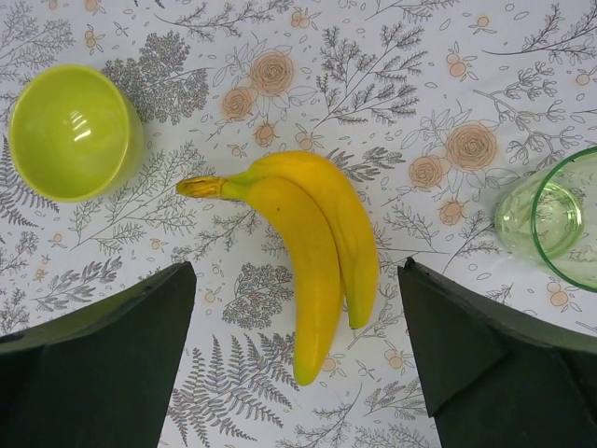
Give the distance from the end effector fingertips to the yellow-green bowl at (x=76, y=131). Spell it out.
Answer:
Twenty-nine centimetres
